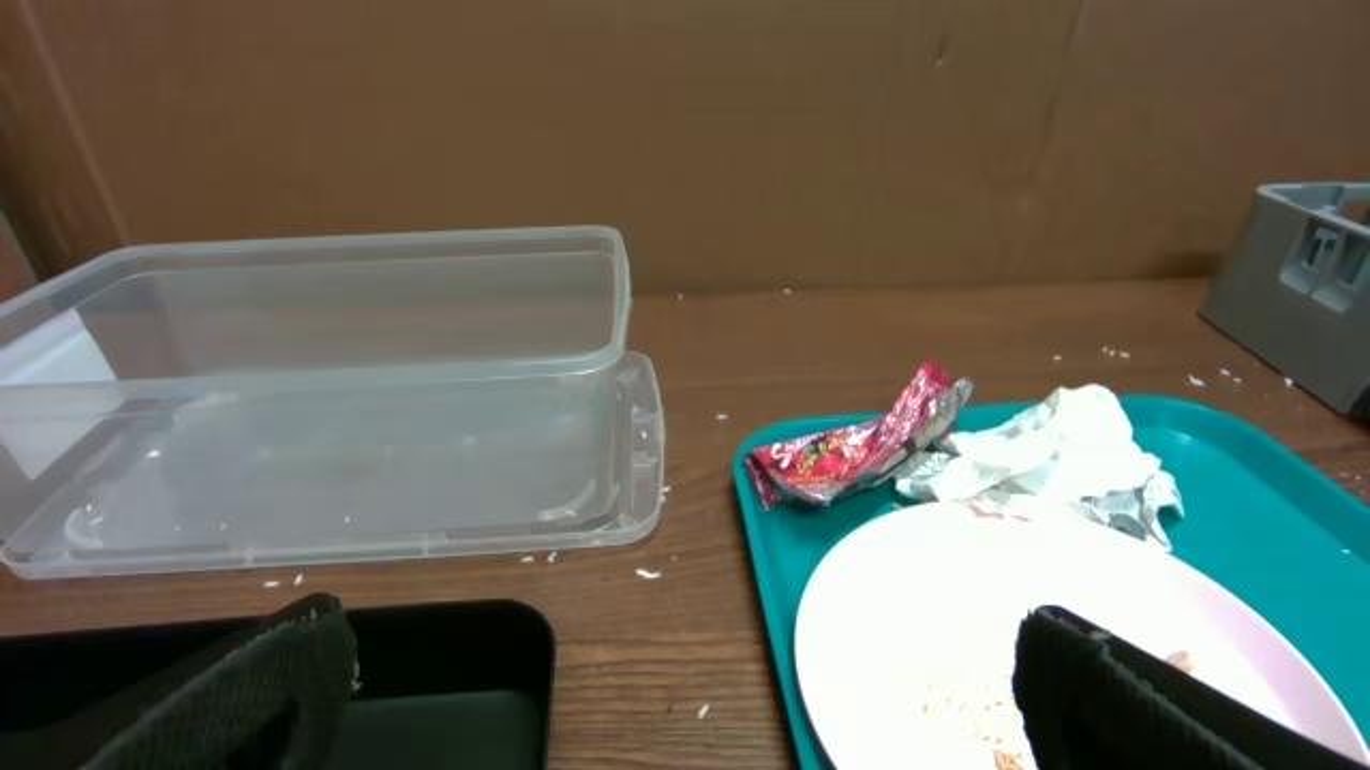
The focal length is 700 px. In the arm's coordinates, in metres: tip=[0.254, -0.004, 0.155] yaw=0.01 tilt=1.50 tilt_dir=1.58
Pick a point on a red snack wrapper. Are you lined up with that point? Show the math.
Red snack wrapper: at (810, 469)
Going straight down, the gripper lands: below the picture
Gap right in the picture ≈ 0.064 m
Gap up in the picture ≈ 0.229 m
Picture right, in the arm's axes = (cos(yaw), sin(yaw)) = (cos(0.01), sin(0.01)) = (1.000, 0.010)
Picture up, in the arm's axes = (-sin(yaw), cos(yaw)) = (-0.010, 1.000)
Move = gap right × picture right + gap up × picture up = 0.064 × (1.000, 0.010) + 0.229 × (-0.010, 1.000) = (0.062, 0.230) m
Goal = tip + move = (0.254, -0.004) + (0.062, 0.230) = (0.316, 0.226) m
Distance to move = √(0.062² + 0.230²) = 0.238 m
Lined up (within 0.02 m)? 0.238 ≥ 0.02, so no
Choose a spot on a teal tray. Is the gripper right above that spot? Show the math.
Teal tray: at (1272, 535)
Going straight down, the gripper lands: below the picture
Gap right in the picture ≈ 0.292 m
Gap up in the picture ≈ 0.196 m
Picture right, in the arm's axes = (cos(yaw), sin(yaw)) = (cos(0.01), sin(0.01)) = (1.000, 0.010)
Picture up, in the arm's axes = (-sin(yaw), cos(yaw)) = (-0.010, 1.000)
Move = gap right × picture right + gap up × picture up = 0.292 × (1.000, 0.010) + 0.196 × (-0.010, 1.000) = (0.290, 0.199) m
Goal = tip + move = (0.254, -0.004) + (0.290, 0.199) = (0.544, 0.195) m
Distance to move = √(0.290² + 0.199²) = 0.352 m
Lined up (within 0.02 m)? 0.352 ≥ 0.02, so no
